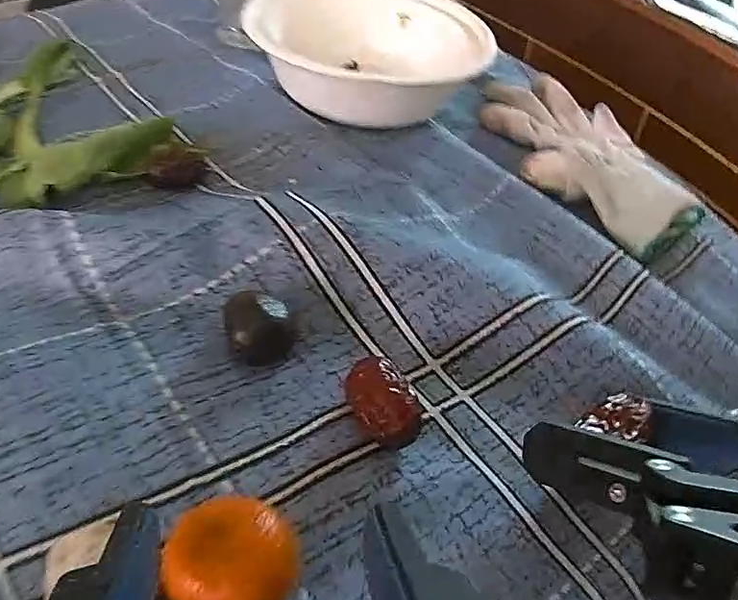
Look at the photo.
- Estimate depth: the point at (705,187). Answer in centimeters. No need to be exact.
- Approximately 59 cm.
- Which is at a greater distance from the camera, the point at (260,116) or the point at (502,460)?
- The point at (260,116).
- The point at (147,489) is how far from the camera, in centimeters? No need to be exact.
- Approximately 15 cm.
- Estimate the camera's range to the point at (438,323). Answer in centimeters. No need to be exact.
- Approximately 22 cm.
- depth from camera for the point at (615,479)
Answer in centimeters. No need to be exact.
- Approximately 14 cm.
- Quick one: depth of the point at (422,572), in centimeters? No need to be exact.
- Approximately 9 cm.
